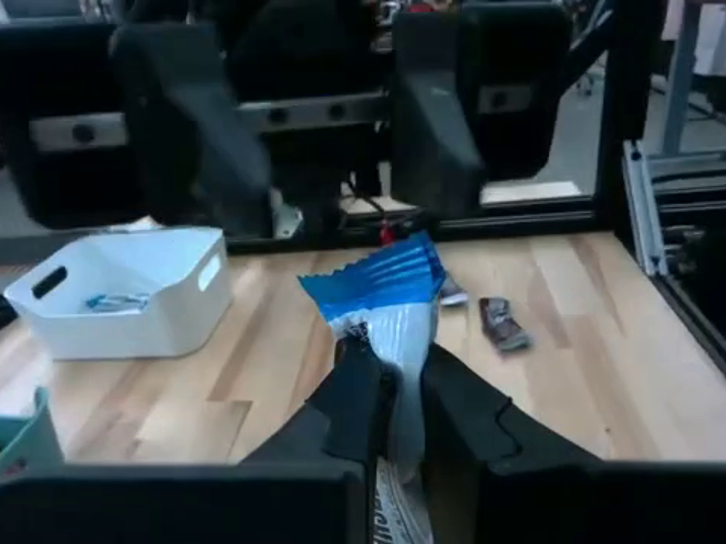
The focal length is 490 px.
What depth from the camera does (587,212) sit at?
0.601 m

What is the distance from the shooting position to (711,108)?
3.609 meters

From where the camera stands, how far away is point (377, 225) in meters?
0.637

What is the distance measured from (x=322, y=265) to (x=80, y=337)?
10.86 inches

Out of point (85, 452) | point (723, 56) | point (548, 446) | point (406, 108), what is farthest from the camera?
point (723, 56)

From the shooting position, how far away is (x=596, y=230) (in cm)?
59.4

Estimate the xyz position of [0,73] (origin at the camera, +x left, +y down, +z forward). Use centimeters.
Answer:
(10.0, -5.5, 13.1)

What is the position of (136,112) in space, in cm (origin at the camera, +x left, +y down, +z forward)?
(6.4, -4.5, 13.6)

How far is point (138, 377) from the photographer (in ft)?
1.484

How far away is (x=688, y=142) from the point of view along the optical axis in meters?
3.328

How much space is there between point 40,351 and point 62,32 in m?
0.490

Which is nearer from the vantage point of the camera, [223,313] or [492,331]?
[492,331]

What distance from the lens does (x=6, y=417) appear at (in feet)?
1.119

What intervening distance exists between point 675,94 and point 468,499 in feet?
11.682

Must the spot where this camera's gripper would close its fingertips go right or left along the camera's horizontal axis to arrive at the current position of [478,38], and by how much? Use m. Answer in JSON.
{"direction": "right", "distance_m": 0.029}

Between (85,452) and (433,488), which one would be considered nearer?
(433,488)

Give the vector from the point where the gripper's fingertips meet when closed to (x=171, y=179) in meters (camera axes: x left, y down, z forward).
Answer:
(0.064, -0.048, 0.035)

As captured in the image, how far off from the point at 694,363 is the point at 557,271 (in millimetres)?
169

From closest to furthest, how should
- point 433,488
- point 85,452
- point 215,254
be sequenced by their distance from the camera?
point 433,488, point 85,452, point 215,254

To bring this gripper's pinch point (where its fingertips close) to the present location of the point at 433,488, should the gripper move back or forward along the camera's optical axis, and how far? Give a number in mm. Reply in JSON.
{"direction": "back", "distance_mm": 21}

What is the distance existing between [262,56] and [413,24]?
0.049m

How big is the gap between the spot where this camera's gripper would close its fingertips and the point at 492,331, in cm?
34.4

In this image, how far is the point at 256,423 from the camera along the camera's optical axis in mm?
380

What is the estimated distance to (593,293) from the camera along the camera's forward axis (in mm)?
482

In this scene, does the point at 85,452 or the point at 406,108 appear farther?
the point at 85,452

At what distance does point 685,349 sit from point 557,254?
186mm

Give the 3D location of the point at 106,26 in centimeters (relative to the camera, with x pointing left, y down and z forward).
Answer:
(7.3, -7.0, 13.6)
